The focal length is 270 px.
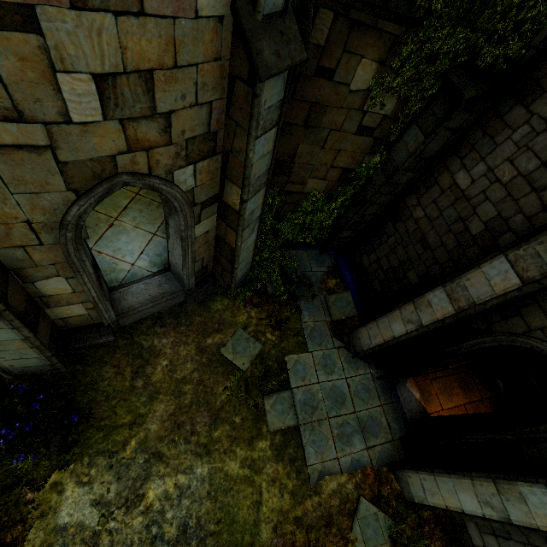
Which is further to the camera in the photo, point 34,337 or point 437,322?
point 437,322

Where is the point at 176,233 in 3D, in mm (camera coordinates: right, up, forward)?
(-1909, 782, 5383)

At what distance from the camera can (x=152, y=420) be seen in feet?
18.8

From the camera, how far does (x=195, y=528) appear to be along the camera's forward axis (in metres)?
5.05

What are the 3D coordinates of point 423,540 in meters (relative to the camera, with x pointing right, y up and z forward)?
(2.96, -5.26, 5.39)

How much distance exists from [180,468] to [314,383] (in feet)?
11.2

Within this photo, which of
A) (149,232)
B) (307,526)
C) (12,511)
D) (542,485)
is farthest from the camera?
(149,232)

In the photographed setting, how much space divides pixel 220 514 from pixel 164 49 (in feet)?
24.1

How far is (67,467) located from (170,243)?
4503 mm

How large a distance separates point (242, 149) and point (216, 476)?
6.23 metres

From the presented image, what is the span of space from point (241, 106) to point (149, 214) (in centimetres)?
541

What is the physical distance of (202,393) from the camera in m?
6.29

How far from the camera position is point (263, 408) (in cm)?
644

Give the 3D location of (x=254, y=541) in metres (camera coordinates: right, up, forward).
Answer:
(-0.36, -5.05, 5.16)

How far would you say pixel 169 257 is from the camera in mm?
6504

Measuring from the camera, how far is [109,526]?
15.4 ft

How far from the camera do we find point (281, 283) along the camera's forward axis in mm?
7871

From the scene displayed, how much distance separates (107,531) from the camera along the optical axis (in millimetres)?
4652

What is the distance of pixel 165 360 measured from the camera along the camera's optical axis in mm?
6461

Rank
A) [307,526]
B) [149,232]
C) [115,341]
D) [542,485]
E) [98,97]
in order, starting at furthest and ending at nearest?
[149,232] → [115,341] → [307,526] → [542,485] → [98,97]

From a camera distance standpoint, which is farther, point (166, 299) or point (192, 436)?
point (166, 299)

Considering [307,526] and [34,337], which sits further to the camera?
[307,526]

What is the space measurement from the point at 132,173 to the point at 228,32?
2013mm
